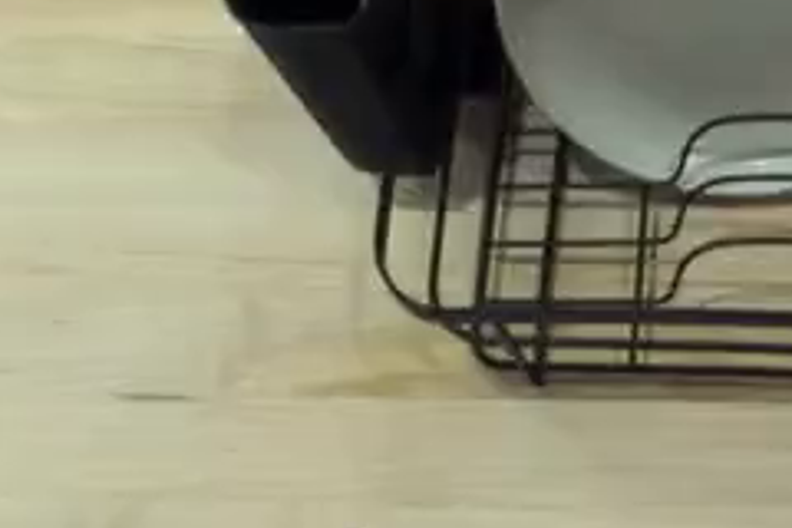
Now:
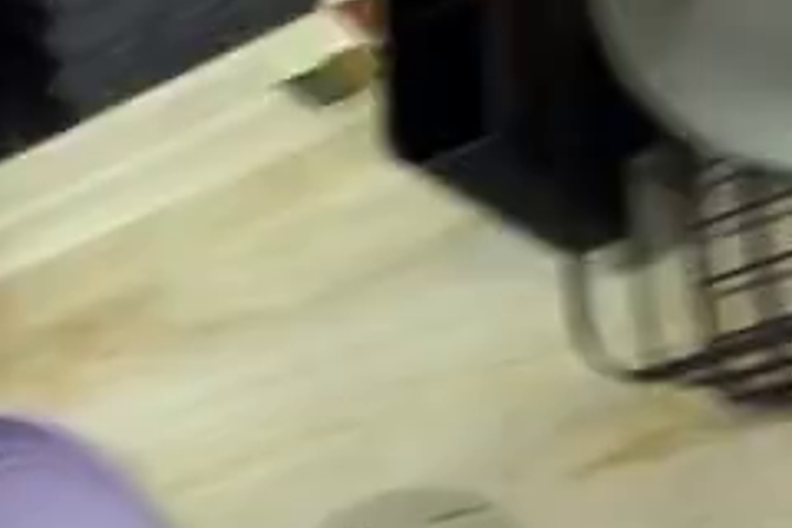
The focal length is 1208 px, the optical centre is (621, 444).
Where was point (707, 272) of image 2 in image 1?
[500, 234]
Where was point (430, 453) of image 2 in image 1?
[149, 326]
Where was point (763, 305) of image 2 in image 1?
[545, 283]
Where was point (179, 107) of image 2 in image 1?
out of view
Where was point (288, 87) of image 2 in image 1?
out of view
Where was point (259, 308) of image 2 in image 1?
out of view
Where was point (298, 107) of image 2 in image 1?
out of view
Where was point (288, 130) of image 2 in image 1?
out of view
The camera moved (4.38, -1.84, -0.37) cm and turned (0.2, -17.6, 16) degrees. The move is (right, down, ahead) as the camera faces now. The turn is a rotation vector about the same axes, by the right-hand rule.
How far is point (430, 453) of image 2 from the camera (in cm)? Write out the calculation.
Same point in image 1: (149, 326)
Lens distortion: small
With the camera's turn undone = (149, 326) rotated by (-0.2, 17.6, -16) degrees = (525, 414)
Parallax in x = 525 - 430 = 95 px
Pixels from centre = 525 - 621 = -96 px
Depth = (focal length * move right - pixels from centre * move ahead) / parallax = (1208 * 4.38 - (-96) * (-0.37)) / 95 = (5291.04 - 35.52) / 95 = 5255.52 / 95 = 55.3 cm
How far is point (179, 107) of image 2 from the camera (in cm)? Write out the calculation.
Same point in image 1: out of view, so can't triangulate
Depth by eye ~ 71.1 cm
